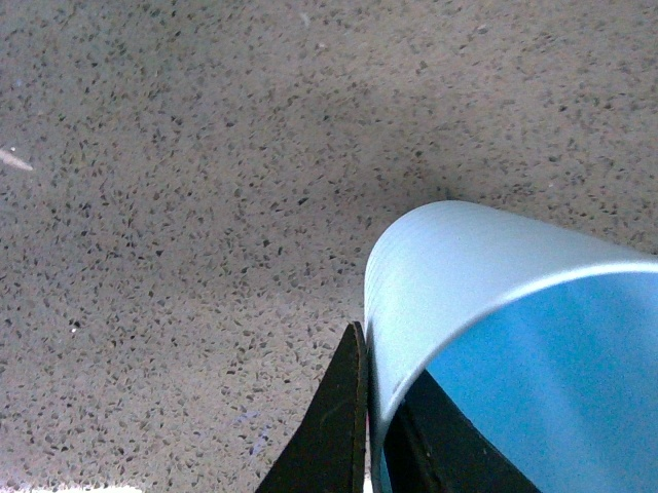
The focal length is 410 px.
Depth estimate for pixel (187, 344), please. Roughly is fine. 0.16 meters.
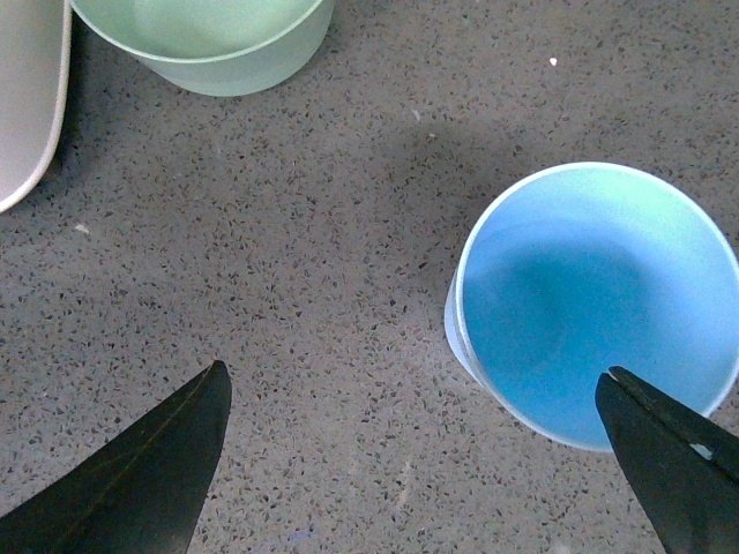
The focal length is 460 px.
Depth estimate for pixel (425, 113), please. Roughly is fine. 0.22 meters.
